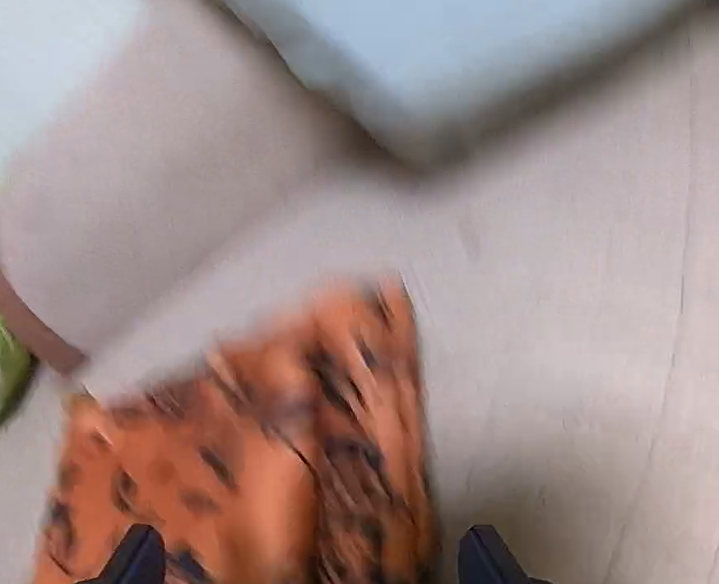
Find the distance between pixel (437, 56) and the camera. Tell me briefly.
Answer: The estimated depth of pixel (437, 56) from the camera is 21.5 cm.
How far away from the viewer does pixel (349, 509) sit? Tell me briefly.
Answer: Pixel (349, 509) sits 14.9 cm from the camera.
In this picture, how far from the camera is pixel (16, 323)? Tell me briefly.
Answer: The range from the camera to pixel (16, 323) is 48.2 cm.
